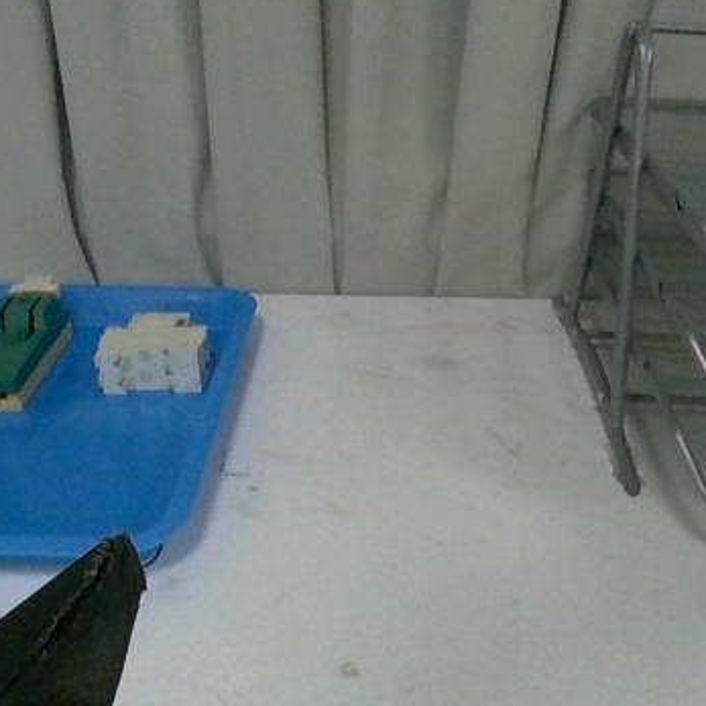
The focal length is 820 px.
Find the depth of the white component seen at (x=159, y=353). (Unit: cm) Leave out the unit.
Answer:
60.1
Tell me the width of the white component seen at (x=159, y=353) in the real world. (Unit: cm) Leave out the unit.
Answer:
8.2
